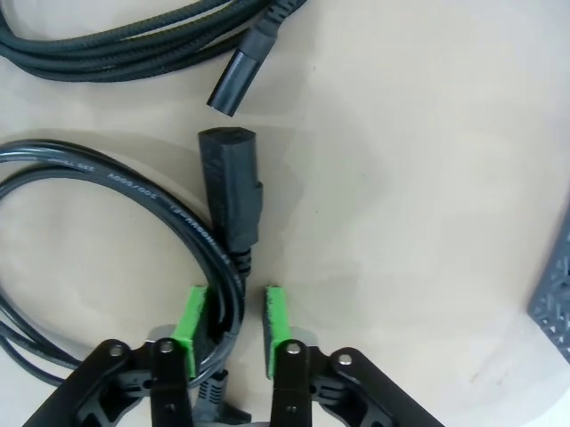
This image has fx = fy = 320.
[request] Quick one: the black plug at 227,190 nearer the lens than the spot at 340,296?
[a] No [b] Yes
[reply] b
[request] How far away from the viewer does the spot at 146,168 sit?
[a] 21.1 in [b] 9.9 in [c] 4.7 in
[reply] c
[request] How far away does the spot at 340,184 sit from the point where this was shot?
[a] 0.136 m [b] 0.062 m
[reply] a
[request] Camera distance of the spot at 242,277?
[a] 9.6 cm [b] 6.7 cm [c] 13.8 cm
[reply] c
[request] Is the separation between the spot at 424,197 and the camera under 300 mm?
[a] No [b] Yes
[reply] b
